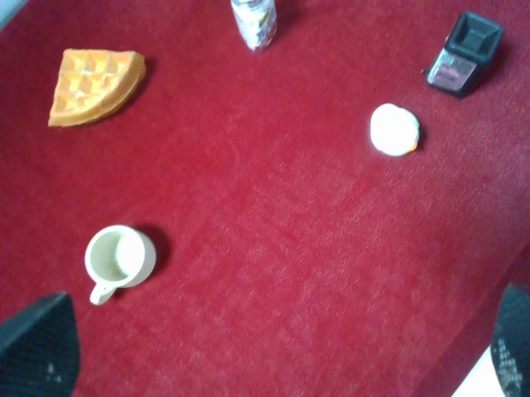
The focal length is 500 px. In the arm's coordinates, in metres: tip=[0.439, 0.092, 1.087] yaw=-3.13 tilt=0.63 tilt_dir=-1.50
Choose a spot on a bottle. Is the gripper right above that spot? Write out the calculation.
Bottle: at (254, 16)
Spot straight below the gripper: (290, 319)
Gap right in the picture ≈ -0.027 m
Gap up in the picture ≈ 0.271 m
Picture right, in the arm's axes = (cos(yaw), sin(yaw)) = (cos(-3.13), sin(-3.13)) = (-1.000, -0.012)
Picture up, in the arm's axes = (-sin(yaw), cos(yaw)) = (0.012, -1.000)
Move = gap right × picture right + gap up × picture up = -0.027 × (-1.000, -0.012) + 0.271 × (0.012, -1.000) = (0.030, -0.271) m
New position = tip + move = (0.439, 0.092) + (0.030, -0.271) = (0.469, -0.179) m
Distance to move = √(0.030² + (-0.271)²) = 0.273 m
Lined up (within 0.02 m)? 0.273 ≥ 0.02, so no
